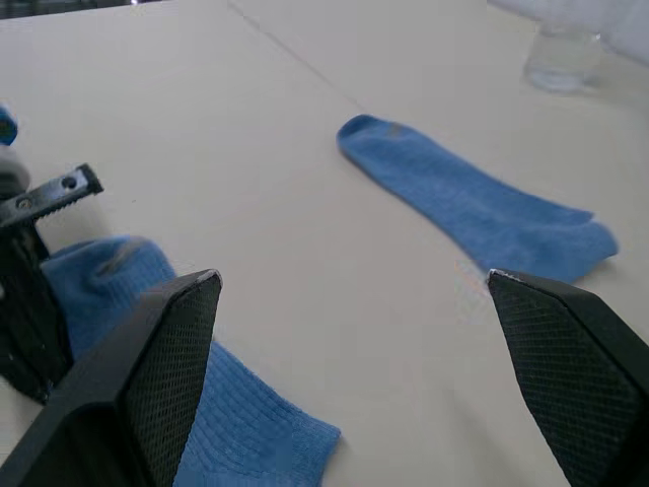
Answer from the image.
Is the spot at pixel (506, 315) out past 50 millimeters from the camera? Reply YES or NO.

YES.

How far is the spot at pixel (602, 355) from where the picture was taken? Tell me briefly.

From the lens, the spot at pixel (602, 355) is about 62 millimeters away.

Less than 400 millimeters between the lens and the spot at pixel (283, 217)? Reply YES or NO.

YES.

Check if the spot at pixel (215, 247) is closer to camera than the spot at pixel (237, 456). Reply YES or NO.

NO.

